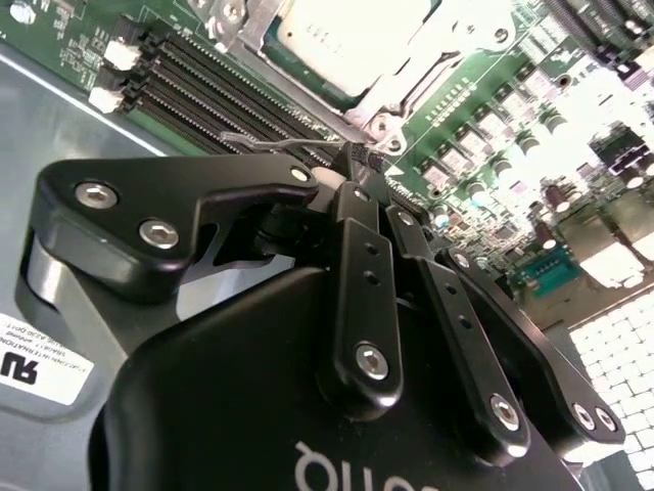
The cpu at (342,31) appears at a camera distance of 5.6 inches.
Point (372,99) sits 6.3 inches from the camera.
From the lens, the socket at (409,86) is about 6.2 inches away.
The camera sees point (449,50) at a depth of 5.8 inches.
